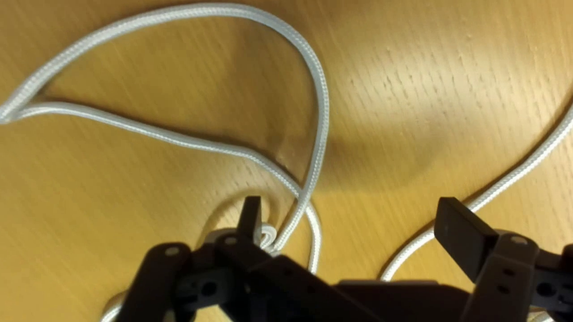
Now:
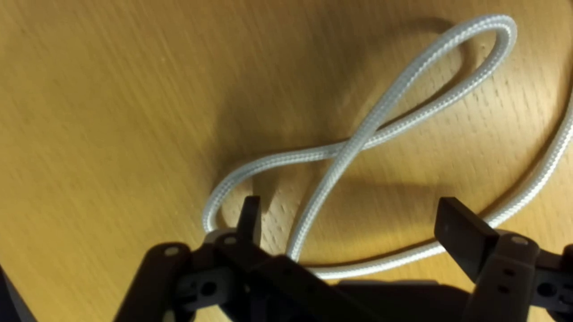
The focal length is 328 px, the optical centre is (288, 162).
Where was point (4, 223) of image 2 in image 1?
out of view
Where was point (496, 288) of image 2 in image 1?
on the gripper
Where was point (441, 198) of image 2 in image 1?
on the gripper
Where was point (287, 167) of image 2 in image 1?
hidden
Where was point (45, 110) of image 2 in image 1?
out of view
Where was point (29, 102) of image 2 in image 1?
out of view
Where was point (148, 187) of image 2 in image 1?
[49, 309]
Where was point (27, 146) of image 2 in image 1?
out of view
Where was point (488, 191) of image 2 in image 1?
hidden
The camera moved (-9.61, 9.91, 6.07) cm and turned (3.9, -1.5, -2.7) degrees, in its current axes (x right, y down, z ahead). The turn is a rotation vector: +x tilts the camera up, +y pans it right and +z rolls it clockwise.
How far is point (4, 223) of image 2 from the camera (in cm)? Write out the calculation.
Same point in image 1: out of view, so can't triangulate
Estimated depth ≈ 17.8 cm
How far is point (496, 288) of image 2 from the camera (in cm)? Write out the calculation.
Same point in image 1: it moves with the camera, so can't triangulate
Estimated depth ≈ 8.5 cm
